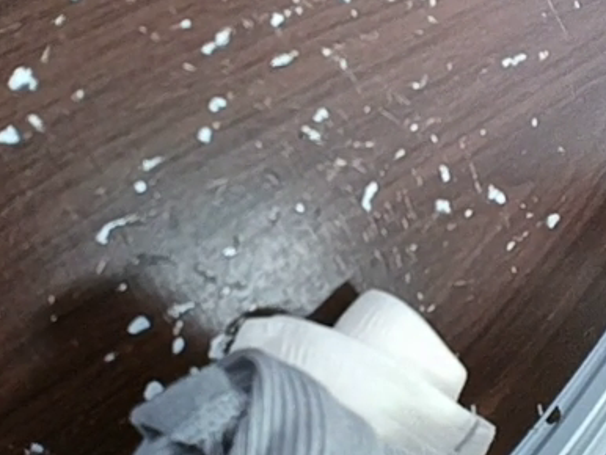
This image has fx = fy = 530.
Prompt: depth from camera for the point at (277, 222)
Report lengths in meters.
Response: 0.105 m.

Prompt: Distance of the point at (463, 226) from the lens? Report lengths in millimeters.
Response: 135 mm.

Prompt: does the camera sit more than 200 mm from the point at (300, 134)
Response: No.

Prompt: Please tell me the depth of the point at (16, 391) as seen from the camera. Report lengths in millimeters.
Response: 80 mm.

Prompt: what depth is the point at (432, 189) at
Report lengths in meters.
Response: 0.128 m.

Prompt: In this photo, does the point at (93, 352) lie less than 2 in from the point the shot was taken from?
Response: No.

